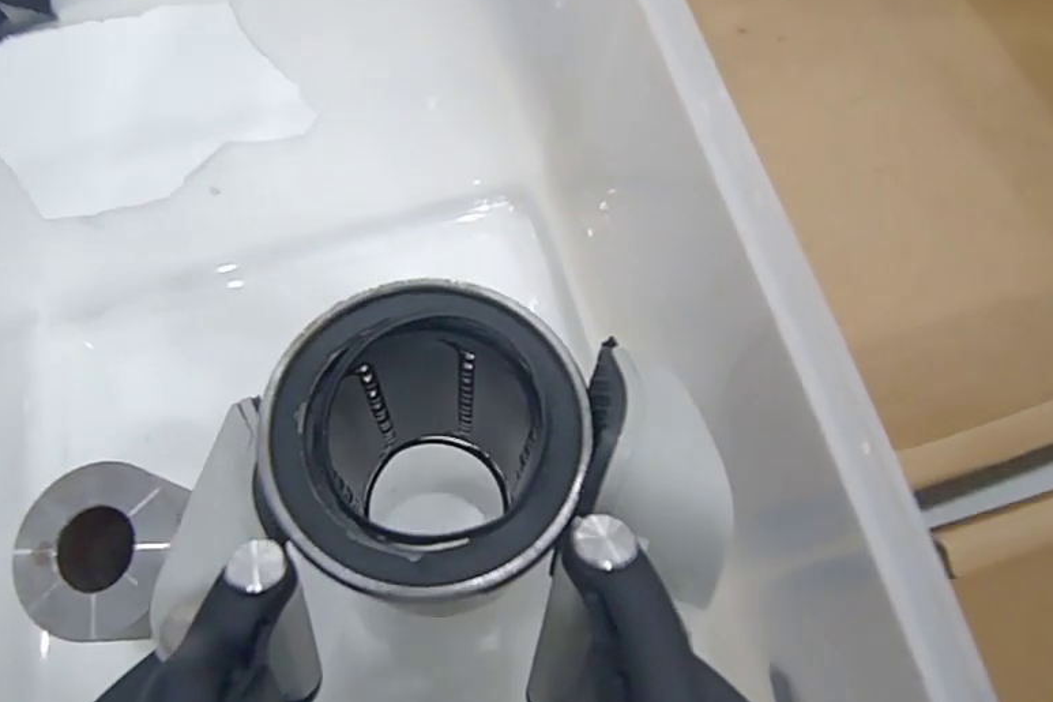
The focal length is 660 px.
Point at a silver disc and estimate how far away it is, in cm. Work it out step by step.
Pixel: (94, 547)
Edge pixels: (66, 640), (119, 462)
Apparent size = √((119 − 66)² + (640 − 462)²) = 186 px
True size ≈ 3.7 cm
Distance from the camera = focal length × true size / apparent size = 660 × 3.7 / 186 = 13.1 cm
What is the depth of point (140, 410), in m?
0.201
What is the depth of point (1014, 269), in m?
0.186
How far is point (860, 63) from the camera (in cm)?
21.5
